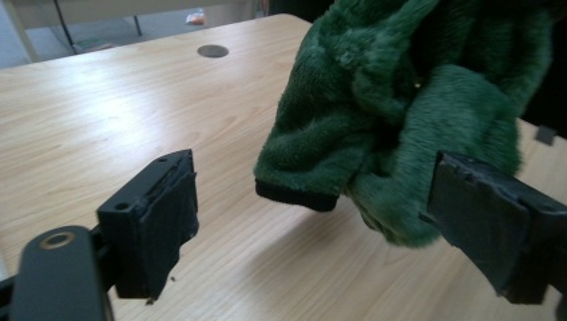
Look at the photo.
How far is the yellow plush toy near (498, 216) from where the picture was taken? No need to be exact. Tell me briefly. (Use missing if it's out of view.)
missing

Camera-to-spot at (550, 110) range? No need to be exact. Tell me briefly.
Close to 45 centimetres.

